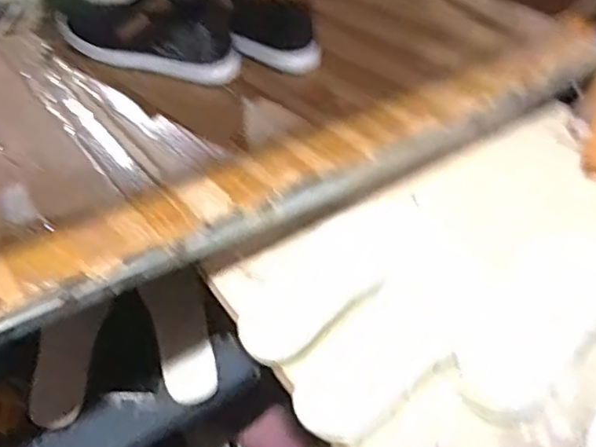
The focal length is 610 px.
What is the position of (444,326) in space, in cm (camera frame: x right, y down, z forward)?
(13.1, 9.4, 60.7)

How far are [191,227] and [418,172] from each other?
1.113ft

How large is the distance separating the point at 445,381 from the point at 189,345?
1.133ft

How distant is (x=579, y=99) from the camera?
2.949ft

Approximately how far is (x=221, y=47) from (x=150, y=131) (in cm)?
16.2

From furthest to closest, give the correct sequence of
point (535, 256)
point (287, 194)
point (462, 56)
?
1. point (462, 56)
2. point (535, 256)
3. point (287, 194)

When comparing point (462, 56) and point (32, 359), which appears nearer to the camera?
point (32, 359)

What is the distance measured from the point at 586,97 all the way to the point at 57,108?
714 millimetres

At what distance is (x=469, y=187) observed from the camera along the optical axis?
79.2 centimetres

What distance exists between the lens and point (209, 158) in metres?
0.651

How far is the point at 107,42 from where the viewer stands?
76.2cm

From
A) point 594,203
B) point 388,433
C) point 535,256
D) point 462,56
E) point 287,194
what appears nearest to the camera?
point 388,433

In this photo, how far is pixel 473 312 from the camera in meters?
0.622

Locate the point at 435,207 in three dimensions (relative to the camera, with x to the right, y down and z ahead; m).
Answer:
(0.157, -0.021, 0.755)

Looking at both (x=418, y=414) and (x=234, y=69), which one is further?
(x=234, y=69)

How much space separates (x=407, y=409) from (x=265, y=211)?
0.215 meters

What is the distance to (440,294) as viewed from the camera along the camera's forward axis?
0.635 meters

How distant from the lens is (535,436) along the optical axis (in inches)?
21.57

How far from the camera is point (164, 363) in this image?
2.518 ft

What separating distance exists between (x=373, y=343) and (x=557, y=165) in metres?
0.401

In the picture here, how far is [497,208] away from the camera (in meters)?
0.770

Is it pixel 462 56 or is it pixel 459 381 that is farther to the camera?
pixel 462 56

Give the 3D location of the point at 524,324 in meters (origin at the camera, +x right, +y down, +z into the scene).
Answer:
(0.202, 0.089, 0.610)
